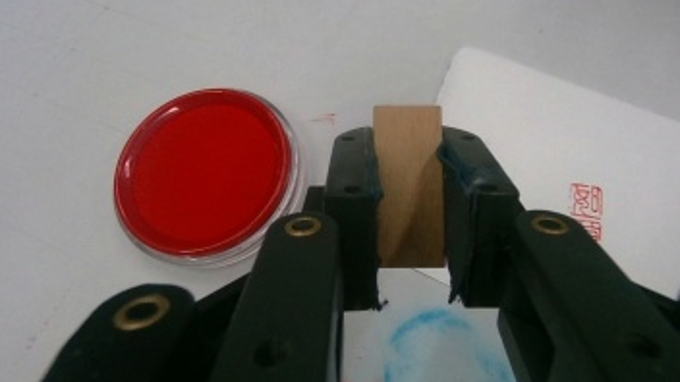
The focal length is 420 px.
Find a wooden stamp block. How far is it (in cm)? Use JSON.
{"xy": [408, 184], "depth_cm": 10.3}
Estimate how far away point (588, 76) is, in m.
0.190
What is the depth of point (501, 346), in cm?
15.6
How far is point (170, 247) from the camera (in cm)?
16.4
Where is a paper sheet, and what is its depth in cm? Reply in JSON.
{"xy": [650, 182], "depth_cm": 17.2}
